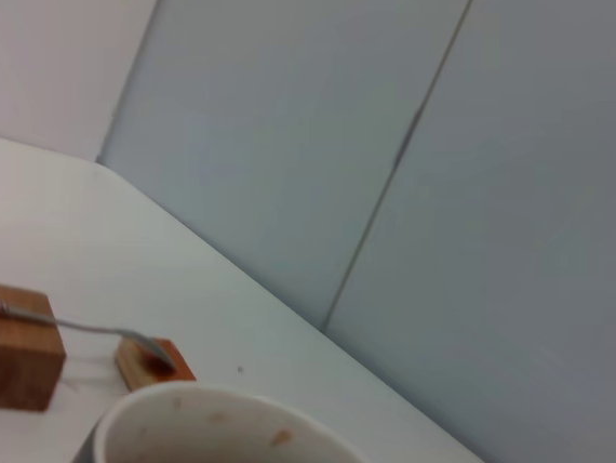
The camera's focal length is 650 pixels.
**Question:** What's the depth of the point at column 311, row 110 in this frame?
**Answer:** About 59.8 cm from the camera.

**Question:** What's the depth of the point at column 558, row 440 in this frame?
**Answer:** About 42.4 cm from the camera.

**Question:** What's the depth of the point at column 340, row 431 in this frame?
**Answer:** About 39.6 cm from the camera.

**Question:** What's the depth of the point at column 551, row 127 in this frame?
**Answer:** About 45.2 cm from the camera.

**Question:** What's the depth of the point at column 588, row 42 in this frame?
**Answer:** About 44.4 cm from the camera.

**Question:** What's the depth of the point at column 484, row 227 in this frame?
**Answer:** About 47.5 cm from the camera.

